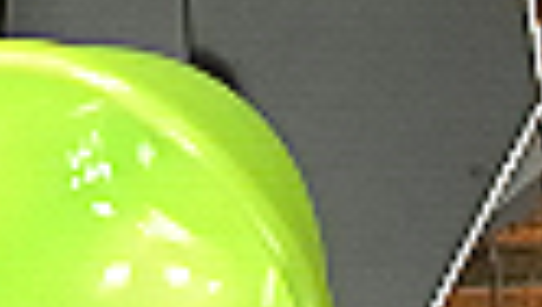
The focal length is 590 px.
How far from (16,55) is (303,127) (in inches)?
11.93

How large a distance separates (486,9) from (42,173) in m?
0.324

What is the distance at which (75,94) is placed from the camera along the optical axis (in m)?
0.142

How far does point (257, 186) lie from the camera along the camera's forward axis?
0.381ft

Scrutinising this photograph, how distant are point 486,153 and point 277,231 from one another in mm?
303

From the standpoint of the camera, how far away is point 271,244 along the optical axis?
117 millimetres

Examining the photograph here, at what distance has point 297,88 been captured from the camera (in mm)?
416

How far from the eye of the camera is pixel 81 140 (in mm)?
157

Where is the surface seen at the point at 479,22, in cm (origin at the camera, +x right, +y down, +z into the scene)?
(13.6, -8.6, 39.2)

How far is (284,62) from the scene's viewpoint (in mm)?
418

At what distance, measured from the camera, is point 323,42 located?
0.413 m

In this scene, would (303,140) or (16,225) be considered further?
(303,140)

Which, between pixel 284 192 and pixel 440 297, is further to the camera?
pixel 440 297

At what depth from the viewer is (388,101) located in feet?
1.320

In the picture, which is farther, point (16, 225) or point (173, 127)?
point (16, 225)

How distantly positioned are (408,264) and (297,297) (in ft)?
0.949

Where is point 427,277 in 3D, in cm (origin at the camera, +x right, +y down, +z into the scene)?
(9.7, 7.7, 39.0)

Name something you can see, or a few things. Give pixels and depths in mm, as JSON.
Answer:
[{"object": "glossy yellow-green round bowl", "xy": [107, 225], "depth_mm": 169}]
